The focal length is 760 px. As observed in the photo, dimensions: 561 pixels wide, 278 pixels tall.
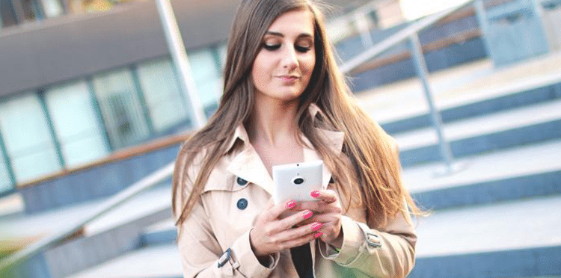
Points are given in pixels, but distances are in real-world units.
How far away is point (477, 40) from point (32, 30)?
1076 centimetres

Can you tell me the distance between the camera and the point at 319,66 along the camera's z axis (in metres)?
2.22

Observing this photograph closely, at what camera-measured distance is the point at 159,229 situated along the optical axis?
21.5 feet

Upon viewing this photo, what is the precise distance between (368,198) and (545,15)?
7455mm

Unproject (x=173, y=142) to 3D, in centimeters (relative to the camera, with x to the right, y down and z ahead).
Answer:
(-139, 4, 992)

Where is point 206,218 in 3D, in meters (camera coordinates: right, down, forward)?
(-0.21, 0.23, 2.21)

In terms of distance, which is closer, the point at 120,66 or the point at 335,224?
the point at 335,224

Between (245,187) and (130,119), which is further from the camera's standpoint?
(130,119)

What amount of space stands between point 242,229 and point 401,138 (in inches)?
177

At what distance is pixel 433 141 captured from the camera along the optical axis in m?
5.78

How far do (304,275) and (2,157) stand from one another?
17127 mm

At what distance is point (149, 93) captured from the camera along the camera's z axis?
19901 mm

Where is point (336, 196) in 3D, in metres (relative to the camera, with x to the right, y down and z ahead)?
(0.14, 0.14, 1.86)

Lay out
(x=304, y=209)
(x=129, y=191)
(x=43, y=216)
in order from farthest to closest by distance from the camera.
(x=43, y=216) → (x=129, y=191) → (x=304, y=209)

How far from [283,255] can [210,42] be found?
1852cm

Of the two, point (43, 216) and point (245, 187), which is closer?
point (245, 187)

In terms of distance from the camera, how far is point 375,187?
2.11 meters

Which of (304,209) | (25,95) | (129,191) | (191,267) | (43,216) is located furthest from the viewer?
(25,95)

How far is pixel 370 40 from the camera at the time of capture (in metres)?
15.9

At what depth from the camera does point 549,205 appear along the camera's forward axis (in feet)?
14.1

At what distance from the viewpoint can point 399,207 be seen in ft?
7.07

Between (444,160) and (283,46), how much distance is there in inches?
132

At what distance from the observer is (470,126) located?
5.91 m
